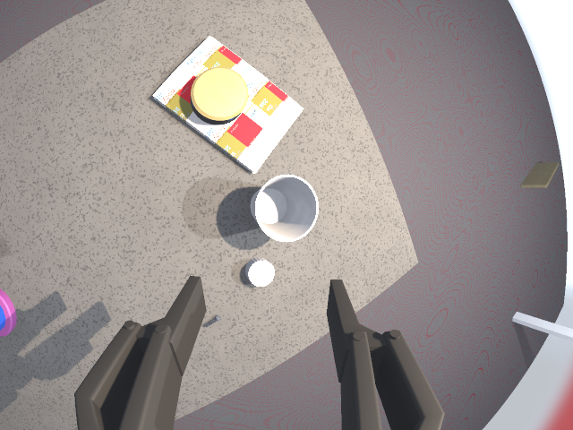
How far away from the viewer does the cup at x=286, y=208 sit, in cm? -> 46.4 cm
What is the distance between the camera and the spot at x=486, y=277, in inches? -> 78.8 in
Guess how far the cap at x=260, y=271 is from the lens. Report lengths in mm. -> 436 mm
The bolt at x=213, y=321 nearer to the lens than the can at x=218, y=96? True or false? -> false
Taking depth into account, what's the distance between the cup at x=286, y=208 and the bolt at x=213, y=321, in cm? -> 22.1 cm
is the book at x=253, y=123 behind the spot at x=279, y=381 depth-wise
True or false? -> false
